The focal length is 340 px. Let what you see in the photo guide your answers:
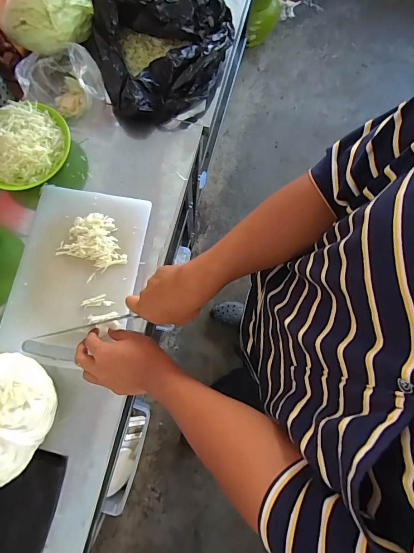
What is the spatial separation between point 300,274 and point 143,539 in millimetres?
1239

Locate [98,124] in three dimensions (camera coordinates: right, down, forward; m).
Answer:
(-0.223, -0.315, 0.646)

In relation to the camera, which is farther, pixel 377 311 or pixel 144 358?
pixel 144 358

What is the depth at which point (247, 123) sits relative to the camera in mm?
1461

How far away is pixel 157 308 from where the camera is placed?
0.484 m

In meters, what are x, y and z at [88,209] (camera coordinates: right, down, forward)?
(-0.220, -0.128, 0.604)

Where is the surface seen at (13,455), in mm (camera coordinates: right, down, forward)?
(-262, 233, 483)

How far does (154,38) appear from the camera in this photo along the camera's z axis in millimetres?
628

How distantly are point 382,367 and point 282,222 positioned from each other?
207 mm

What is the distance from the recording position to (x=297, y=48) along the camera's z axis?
155.6 centimetres

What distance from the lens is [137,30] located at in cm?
60.6

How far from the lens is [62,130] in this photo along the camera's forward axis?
57.9cm

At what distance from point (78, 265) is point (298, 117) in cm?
130.7

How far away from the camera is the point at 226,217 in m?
1.411

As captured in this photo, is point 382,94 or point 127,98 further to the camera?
point 382,94

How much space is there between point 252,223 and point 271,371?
17.8 centimetres

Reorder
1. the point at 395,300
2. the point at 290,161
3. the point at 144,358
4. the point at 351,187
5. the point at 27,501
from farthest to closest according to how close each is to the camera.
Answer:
the point at 290,161 → the point at 27,501 → the point at 144,358 → the point at 351,187 → the point at 395,300

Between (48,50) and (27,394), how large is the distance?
60.6cm

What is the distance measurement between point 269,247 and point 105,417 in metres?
0.389

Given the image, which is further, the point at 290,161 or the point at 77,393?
the point at 290,161

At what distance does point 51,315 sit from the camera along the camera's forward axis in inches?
22.56

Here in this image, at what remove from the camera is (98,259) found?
58.8 cm

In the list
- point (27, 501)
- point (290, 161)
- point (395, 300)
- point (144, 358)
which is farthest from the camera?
point (290, 161)
